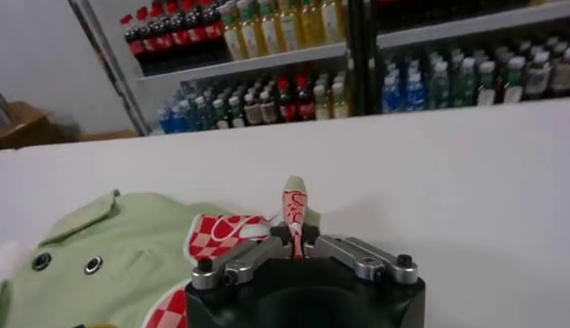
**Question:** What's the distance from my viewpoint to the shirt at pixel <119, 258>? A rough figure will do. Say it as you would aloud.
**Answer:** Twenty-seven centimetres.

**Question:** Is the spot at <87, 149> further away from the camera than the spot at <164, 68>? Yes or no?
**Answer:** No.

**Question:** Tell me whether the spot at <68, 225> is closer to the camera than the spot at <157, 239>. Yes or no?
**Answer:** No.

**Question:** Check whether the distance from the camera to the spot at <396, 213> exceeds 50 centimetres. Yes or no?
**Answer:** No.

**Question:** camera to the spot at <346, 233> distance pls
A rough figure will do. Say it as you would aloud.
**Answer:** Twenty-four centimetres.

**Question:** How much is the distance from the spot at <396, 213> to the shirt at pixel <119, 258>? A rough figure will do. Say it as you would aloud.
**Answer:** Twenty-five centimetres.

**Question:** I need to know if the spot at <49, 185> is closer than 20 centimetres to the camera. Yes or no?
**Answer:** No.

